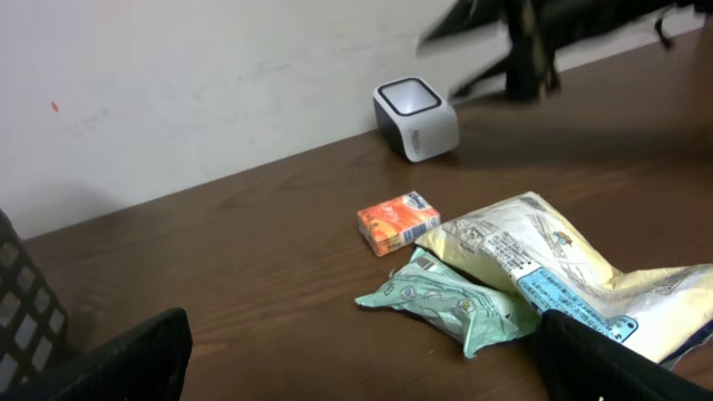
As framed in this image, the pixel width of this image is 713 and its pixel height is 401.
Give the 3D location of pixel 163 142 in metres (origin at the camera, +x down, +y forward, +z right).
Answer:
(-0.086, 0.523, -0.284)

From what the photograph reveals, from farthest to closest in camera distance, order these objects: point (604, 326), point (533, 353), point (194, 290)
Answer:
1. point (194, 290)
2. point (533, 353)
3. point (604, 326)

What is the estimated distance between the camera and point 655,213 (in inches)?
13.41

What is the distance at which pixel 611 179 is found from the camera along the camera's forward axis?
0.40m

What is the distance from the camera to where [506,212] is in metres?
0.29

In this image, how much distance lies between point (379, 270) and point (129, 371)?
27.6cm

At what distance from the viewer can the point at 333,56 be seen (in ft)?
1.81

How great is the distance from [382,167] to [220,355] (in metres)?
0.31

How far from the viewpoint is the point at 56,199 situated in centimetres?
50.9

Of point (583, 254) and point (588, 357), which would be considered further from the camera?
point (583, 254)

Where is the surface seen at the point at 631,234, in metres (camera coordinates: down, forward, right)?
(0.030, 0.323, 0.246)

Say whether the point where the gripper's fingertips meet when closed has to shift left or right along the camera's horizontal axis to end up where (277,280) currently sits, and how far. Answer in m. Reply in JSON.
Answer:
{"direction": "left", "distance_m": 0.078}

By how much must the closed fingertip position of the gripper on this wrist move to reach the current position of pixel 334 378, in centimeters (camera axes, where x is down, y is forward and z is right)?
(9.3, 16.3, -1.6)

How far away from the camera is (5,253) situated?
245mm

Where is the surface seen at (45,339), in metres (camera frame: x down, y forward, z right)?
(0.100, 0.260, -0.228)

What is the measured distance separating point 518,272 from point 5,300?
1.085ft

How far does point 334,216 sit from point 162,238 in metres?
0.22

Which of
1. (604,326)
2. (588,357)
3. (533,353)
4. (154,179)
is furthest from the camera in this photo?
(154,179)

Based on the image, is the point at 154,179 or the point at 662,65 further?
the point at 662,65

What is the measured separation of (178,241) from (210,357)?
0.643 feet

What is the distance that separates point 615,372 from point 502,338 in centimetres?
19.4

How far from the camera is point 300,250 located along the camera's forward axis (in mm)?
388

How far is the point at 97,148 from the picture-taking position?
49.9 centimetres

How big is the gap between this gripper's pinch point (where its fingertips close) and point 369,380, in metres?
0.18

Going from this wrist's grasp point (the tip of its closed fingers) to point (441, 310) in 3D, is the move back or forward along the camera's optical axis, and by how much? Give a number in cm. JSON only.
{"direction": "forward", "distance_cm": 15.8}

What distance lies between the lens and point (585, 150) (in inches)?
17.91

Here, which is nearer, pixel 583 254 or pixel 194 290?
pixel 583 254
